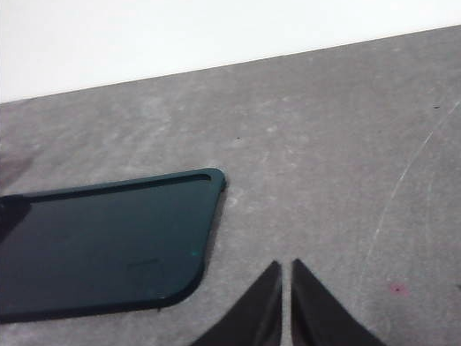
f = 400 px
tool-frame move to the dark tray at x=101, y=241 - left 6.1 inches, then down 4.0 inches, then forward 7.6 inches
